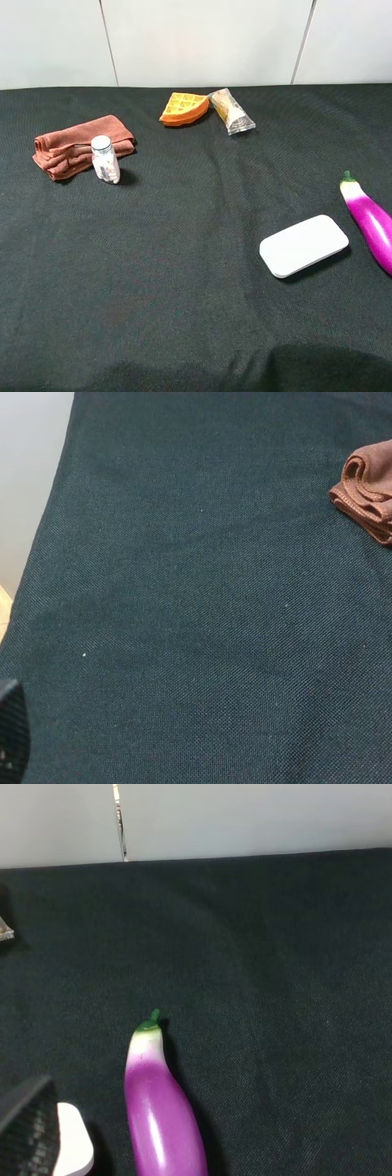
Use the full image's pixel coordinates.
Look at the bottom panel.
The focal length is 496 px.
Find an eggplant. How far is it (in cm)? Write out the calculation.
Pixel: (163, 1109)
Endpoints: (125, 1104), (183, 1092)
Apparent size = √((183 - 125)² + (1104 - 1092)²) = 59 px
Actual size ≈ 4.6 cm
Depth = focal length · actual size / apparent size = 496 · 4.6 / 59 = 38.7 cm
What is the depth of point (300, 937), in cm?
57.2
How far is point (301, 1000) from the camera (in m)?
0.507
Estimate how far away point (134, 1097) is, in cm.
38.9
